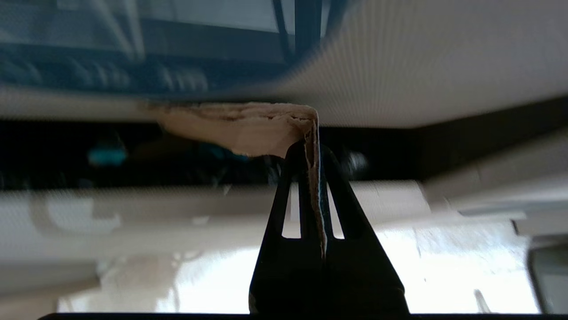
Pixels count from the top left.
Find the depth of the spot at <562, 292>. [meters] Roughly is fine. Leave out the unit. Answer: 0.76
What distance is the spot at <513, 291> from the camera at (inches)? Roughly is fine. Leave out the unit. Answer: 32
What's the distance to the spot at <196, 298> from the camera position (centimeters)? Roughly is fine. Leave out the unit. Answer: 63
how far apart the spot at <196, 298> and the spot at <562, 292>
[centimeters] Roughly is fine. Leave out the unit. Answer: 95
